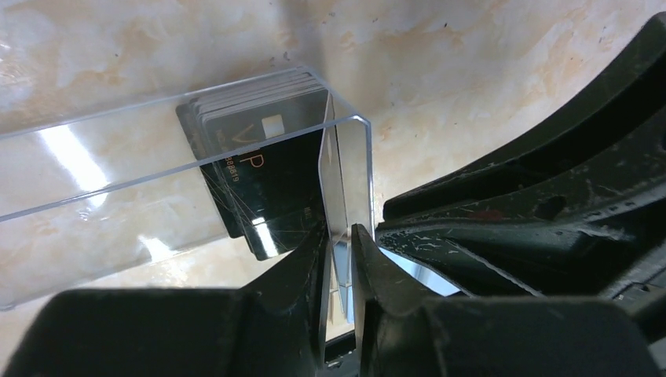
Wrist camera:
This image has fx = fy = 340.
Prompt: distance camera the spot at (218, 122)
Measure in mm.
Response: About 136 mm

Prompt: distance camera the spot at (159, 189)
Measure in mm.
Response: About 173 mm

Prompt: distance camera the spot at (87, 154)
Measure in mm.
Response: About 151 mm

